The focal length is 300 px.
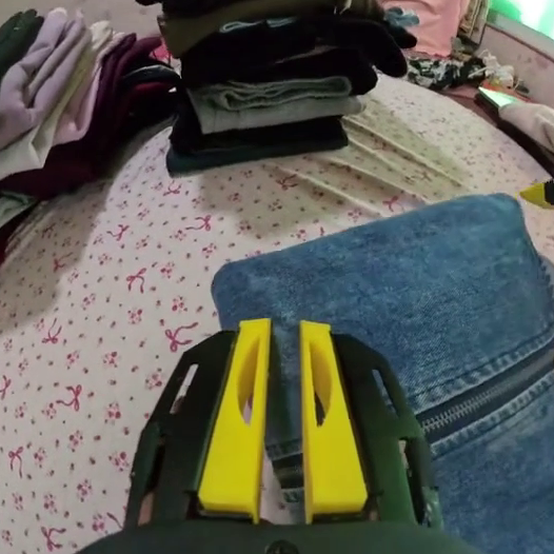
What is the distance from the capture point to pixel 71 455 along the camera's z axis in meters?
0.207

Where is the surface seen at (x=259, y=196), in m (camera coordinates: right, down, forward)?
(-0.022, -0.104, 0.379)

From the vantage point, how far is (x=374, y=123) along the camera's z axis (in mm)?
487

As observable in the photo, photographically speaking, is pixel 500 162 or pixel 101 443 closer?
pixel 101 443

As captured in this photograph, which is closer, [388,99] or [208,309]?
[208,309]

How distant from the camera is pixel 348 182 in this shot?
0.390 m

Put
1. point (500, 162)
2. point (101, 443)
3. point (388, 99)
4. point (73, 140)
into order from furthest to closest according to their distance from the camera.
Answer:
point (388, 99), point (500, 162), point (73, 140), point (101, 443)

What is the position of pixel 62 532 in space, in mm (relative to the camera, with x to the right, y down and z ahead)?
(-206, 225, 162)

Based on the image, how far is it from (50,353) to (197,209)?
249 mm

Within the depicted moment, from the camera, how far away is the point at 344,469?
61mm

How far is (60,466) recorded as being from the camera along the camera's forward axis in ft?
0.657

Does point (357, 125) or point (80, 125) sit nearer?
point (80, 125)

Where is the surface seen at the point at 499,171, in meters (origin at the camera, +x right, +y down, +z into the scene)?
(0.384, -0.202, 0.423)

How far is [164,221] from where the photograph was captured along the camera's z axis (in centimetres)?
36.6

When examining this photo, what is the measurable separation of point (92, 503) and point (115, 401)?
101 millimetres

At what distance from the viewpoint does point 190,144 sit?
0.403 meters

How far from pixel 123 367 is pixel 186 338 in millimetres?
70

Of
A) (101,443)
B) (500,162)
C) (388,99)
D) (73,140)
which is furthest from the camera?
(388,99)

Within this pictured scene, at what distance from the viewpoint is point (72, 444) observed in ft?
0.699

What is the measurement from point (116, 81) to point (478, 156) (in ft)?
2.054

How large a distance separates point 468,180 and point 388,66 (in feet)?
0.684

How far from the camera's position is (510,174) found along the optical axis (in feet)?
1.381

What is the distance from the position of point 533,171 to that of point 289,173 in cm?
48.5
